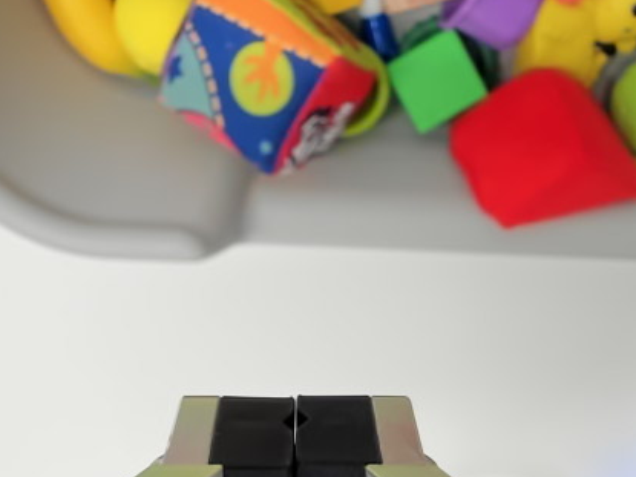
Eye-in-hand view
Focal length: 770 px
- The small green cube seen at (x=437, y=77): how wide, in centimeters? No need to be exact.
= 5
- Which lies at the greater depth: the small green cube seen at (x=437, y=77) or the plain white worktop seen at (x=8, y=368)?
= plain white worktop
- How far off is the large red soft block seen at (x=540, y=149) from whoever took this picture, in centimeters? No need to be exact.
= 42
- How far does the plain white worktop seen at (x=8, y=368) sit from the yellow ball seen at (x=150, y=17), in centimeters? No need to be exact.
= 28
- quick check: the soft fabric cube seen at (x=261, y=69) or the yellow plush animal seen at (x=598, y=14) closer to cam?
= soft fabric cube
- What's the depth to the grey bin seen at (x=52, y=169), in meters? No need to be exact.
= 0.41
